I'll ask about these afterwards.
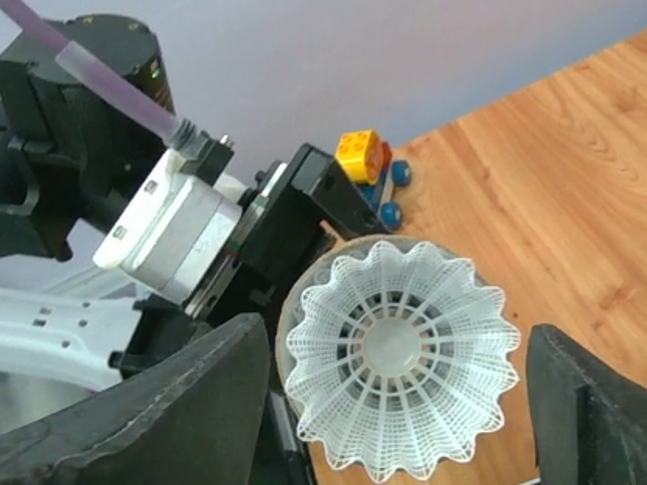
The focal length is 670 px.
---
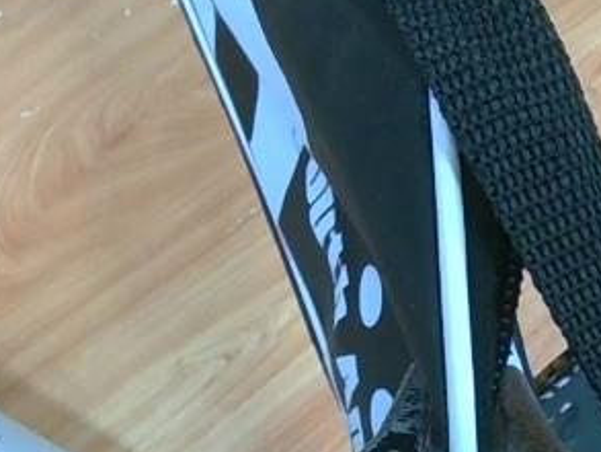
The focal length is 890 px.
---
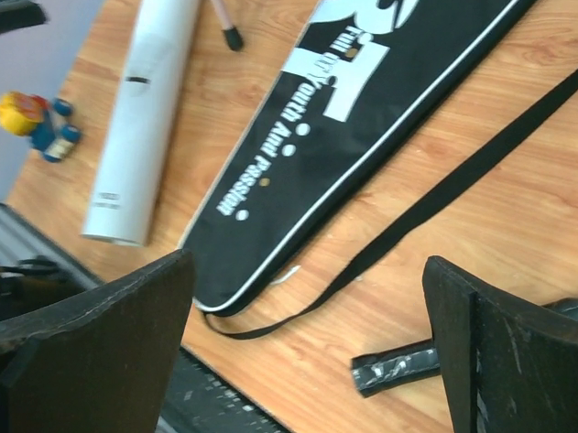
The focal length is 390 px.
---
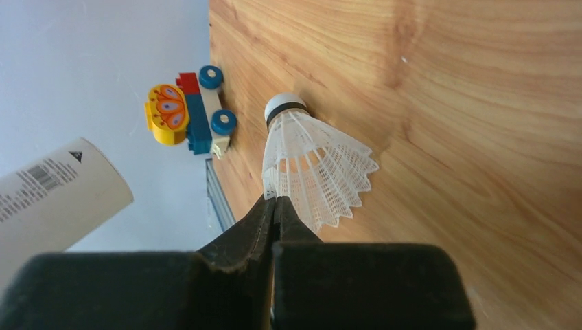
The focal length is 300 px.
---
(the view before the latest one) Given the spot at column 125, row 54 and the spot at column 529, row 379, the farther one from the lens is the spot at column 125, row 54.
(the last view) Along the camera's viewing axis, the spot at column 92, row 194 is 8.3 inches out.
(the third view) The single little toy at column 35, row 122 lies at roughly 22.7 inches from the camera.
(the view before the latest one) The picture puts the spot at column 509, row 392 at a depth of 2.9 inches.
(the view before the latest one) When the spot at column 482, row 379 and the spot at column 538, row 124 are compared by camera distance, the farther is the spot at column 538, row 124.
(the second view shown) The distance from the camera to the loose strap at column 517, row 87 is 4.0 inches.
